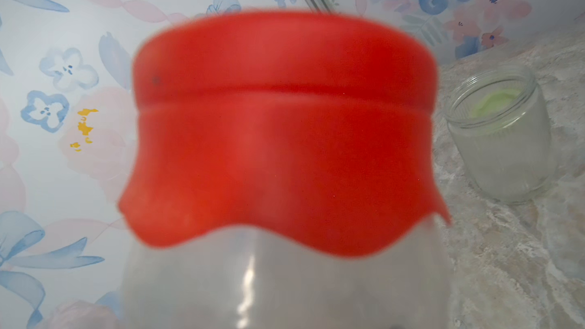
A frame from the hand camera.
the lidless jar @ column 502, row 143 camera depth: 26.3 cm
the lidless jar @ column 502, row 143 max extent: 14.2 cm
